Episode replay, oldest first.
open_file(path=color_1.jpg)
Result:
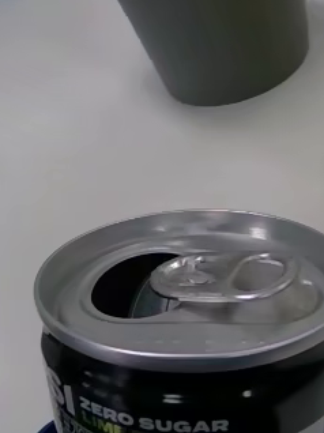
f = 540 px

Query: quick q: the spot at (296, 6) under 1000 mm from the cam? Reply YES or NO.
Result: YES.
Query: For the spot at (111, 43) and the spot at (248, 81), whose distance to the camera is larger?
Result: spot at (111, 43)
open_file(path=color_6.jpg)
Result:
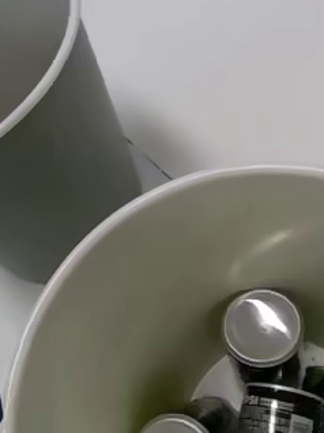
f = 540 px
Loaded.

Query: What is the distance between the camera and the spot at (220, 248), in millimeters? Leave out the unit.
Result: 298
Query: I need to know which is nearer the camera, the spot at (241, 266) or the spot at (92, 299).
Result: spot at (92, 299)
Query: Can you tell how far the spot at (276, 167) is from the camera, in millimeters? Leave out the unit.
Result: 240
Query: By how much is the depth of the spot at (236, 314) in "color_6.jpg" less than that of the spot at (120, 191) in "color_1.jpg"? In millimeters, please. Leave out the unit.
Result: 143
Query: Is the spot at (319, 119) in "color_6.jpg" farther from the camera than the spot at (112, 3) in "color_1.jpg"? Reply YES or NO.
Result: NO.
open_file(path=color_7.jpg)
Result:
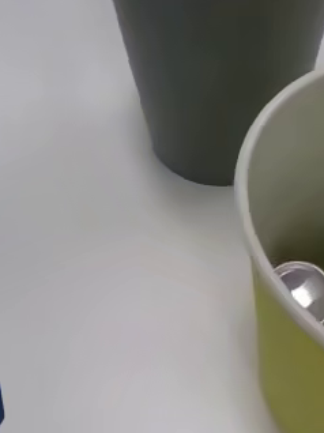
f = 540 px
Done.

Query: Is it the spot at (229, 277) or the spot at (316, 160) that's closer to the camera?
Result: spot at (316, 160)
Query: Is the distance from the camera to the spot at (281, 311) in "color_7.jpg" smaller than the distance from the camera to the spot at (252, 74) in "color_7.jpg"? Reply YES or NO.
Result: YES.
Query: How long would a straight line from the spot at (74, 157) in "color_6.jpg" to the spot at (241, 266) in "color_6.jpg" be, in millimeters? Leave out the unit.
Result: 133
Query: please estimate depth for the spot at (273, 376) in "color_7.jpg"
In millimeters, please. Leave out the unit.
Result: 336
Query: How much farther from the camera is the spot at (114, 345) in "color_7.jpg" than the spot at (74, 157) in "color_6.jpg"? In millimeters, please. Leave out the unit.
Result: 87
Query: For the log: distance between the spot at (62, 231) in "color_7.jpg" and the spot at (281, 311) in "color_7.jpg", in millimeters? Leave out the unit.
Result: 337
